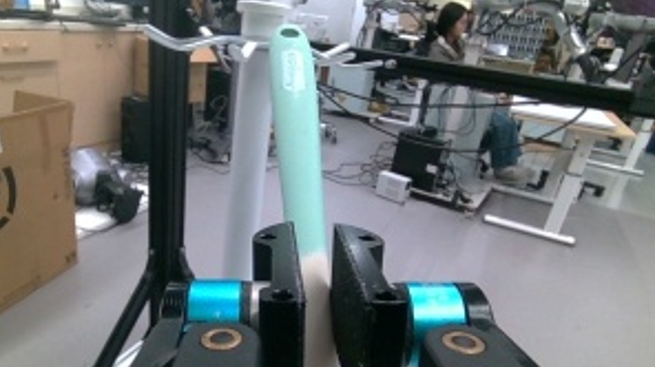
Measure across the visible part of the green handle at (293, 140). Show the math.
Actual size ≈ 1.1 cm
Opposite edges: (276, 142), (318, 139)
Size in the image = √((318 − 276)² + (142 − 139)²) = 42 px
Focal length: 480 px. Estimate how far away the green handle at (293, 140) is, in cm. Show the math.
Distance from the camera = focal length × actual size / size in the image = 480 × 1.1 / 42 = 12.6 cm
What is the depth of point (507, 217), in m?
3.10
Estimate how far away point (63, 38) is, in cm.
269.1
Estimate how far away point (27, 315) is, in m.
1.68
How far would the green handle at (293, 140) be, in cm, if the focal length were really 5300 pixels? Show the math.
Distance from the camera = focal length × actual size / size in the image = 5300 × 1.1 / 42 = 138.8 cm
